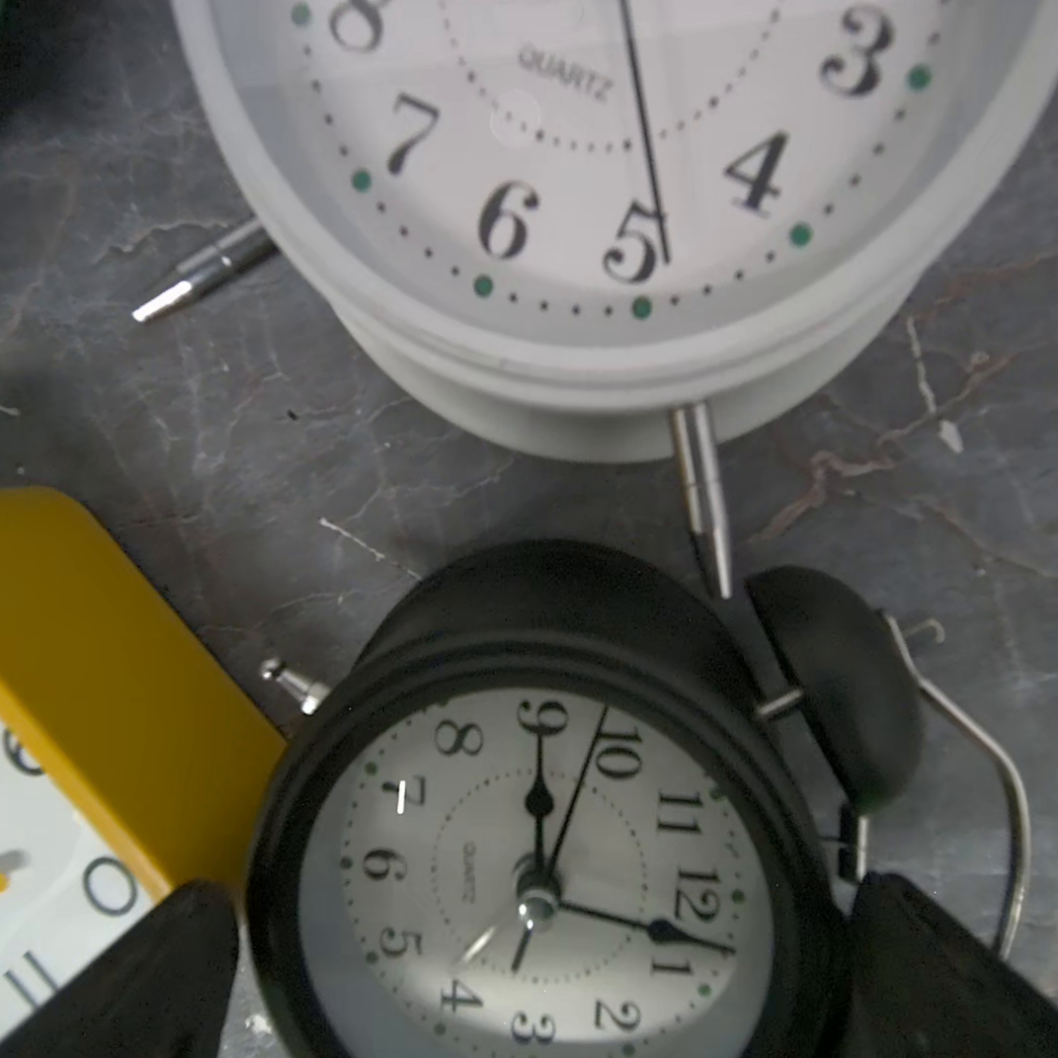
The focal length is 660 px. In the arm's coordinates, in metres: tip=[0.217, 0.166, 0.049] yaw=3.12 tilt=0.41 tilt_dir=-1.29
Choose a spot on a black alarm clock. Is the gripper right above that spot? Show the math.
Black alarm clock: pixel (537, 865)
Spot straight below the gripper: (547, 910)
Offset right in the picture ≈ -0.001 m
Offset up in the picture ≈ 0.006 m
Picture right, in the arm's axes = (cos(yaw), sin(yaw)) = (cos(3.12), sin(3.12)) = (-1.000, 0.022)
Picture up, in the arm's axes = (-sin(yaw), cos(yaw)) = (-0.022, -1.000)
Move = offset right × picture right + offset up × picture up = -0.001 × (-1.000, 0.022) + 0.006 × (-0.022, -1.000) = (0.001, -0.006) m
Target = tip + move = (0.217, 0.166) + (0.001, -0.006) = (0.218, 0.160) m
Length of the move = √(0.001² + (-0.006)²) = 0.006 m
Lined up (within 0.02 m)? 0.006 < 0.02, so yes
